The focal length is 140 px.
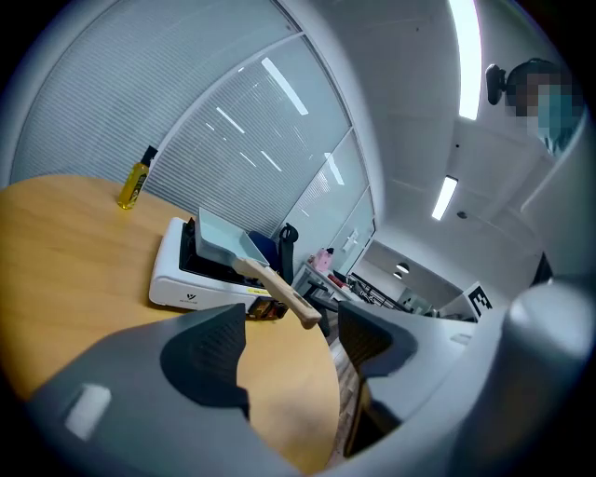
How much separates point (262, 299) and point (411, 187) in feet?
10.90

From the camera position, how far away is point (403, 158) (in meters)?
1.97

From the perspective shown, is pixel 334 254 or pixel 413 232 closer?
pixel 334 254

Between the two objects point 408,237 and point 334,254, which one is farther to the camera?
point 408,237

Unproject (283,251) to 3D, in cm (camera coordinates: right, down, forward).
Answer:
(-10.3, 11.2, 113.6)

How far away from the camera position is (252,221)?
1145 mm

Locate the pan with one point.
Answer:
[220, 240]

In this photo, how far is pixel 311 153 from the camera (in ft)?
3.90

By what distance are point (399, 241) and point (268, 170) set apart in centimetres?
376.8

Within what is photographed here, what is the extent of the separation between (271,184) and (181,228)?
0.92 m

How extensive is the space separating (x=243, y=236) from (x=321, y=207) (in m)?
1.36

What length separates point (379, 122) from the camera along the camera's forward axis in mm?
1576

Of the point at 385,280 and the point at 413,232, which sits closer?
the point at 413,232

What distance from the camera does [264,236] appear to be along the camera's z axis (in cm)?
123.6

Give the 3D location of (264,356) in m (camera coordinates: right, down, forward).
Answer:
(-0.062, 0.229, 0.219)

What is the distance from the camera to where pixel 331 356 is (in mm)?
335

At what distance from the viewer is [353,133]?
4.572ft

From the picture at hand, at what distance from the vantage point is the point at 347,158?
1.53m
